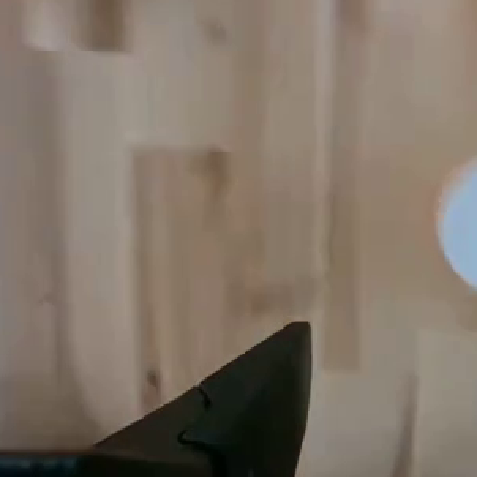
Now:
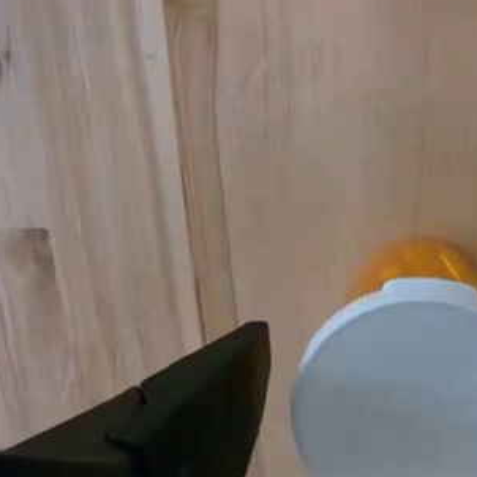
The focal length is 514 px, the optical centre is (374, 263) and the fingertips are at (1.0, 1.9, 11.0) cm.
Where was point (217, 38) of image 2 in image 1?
[365, 30]
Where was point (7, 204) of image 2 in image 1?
[200, 133]
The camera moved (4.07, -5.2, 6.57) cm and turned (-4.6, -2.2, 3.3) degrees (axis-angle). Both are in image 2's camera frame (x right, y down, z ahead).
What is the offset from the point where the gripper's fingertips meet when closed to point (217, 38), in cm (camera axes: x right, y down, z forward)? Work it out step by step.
Match in image 1: (365, 30)
Lens distortion: small
Without the rotation = (365, 30) rotated by (4.6, 2.2, -3.3) degrees = (370, -21)
Parallax in x = 370 - 217 = 153 px
Pixels from centre = 370 - 374 = -4 px
Depth = (focal length * move right - pixels from centre * move ahead) / parallax = (514 * 4.07 - (-4) * 6.57) / 153 = (2091.98 - (-26.28)) / 153 = 2118.26 / 153 = 13.8 cm
Right of the camera = (x - centre x) * depth / focal length = (217 - 374) * 13.8 / 514 = -4.2 cm
Down from the camera = (y - centre y) * depth / focal length = (38 - 263) * 13.8 / 514 = -6.0 cm
From the fingertips = (right, down, depth) - fingertips = (-4.2, -6.0, 13.8) - (1.0, 1.9, 11.0) = (-5.2, -7.9, 2.8) cm
Would the fingertips close on that exact spot? no
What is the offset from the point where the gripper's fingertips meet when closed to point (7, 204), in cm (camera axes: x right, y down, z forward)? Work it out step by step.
Match in image 1: (200, 133)
Lens distortion: small
Without the rotation = (200, 133) rotated by (4.6, 2.2, -3.3) degrees = (210, 100)
Parallax in x = 210 - 7 = 203 px
Pixels from centre = 210 - 374 = -164 px
Depth = (focal length * move right - pixels from centre * move ahead) / parallax = (514 * 4.07 - (-164) * 6.57) / 203 = (2091.98 - (-1077.48)) / 203 = 3169.46 / 203 = 15.6 cm
Right of the camera ~ -11.3 cm
Down from the camera ~ -1.8 cm
From the fingertips = (right, down, depth) - fingertips = (-11.3, -1.8, 15.6) - (1.0, 1.9, 11.0) = (-12.3, -3.7, 4.6) cm
Would the fingertips close on that exact spot? no
